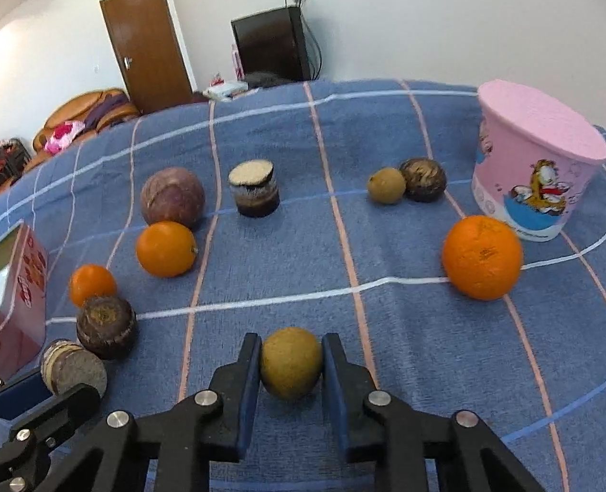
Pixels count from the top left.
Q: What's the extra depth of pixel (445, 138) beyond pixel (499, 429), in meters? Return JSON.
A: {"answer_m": 0.133}
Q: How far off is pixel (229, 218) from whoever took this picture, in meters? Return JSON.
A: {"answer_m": 0.218}
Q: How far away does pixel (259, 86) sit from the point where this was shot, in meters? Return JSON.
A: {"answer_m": 1.666}
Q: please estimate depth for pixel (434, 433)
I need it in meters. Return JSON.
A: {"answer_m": 0.063}
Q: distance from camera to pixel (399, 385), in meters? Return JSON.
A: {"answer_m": 0.110}
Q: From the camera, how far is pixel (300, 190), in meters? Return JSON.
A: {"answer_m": 0.228}
